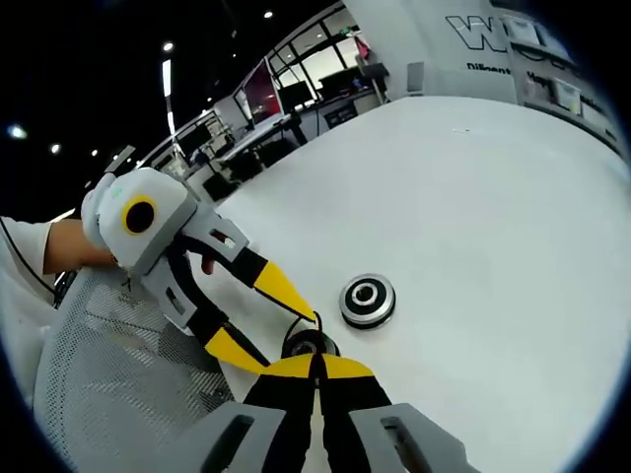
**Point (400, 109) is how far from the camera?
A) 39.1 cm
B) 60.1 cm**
B

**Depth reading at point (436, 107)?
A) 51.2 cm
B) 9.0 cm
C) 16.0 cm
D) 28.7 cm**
A

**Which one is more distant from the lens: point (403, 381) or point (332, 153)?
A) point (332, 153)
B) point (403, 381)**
A

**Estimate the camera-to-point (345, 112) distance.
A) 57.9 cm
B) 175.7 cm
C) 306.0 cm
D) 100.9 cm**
B

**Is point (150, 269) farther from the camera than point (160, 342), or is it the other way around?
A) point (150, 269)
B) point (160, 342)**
B

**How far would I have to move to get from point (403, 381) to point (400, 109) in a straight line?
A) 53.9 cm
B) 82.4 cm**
B

